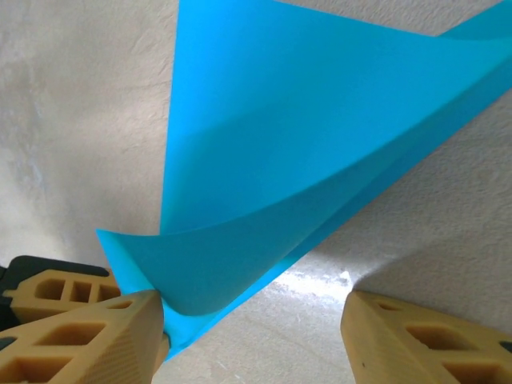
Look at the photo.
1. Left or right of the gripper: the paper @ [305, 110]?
right
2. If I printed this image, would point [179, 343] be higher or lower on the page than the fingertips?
lower
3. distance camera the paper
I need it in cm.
8.3
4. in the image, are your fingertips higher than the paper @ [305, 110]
no
